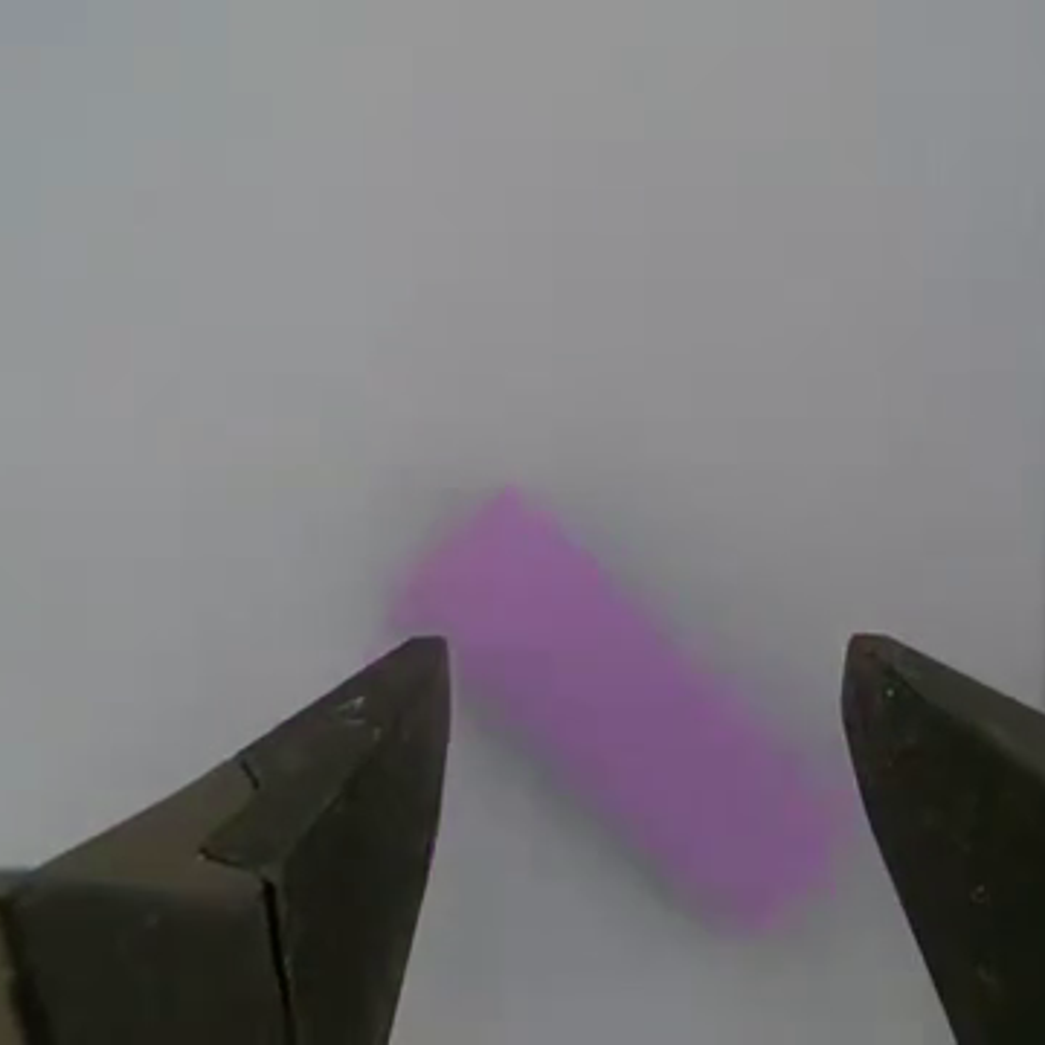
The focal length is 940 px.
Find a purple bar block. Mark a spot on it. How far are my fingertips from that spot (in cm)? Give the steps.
Where the fingertips would meet: at (646, 696), depth: about 11.0 cm
Purple bar block: at (611, 712), depth: about 14.5 cm
Ahead = object depth - fingertip depth = 14.5 - 11.0 = 3.5 cm
Right of the fingertips: about -0.2 cm
Down from the fingertips: about 0.9 cm
Straight-line distance = sqrt(ahead^2 + right^2 + down^2) = sqrt(3.5^2 + (-0.2)^2 + 0.9^2) = 3.6 cm
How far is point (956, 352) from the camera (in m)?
0.163
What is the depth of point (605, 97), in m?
0.164
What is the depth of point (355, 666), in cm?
14.3
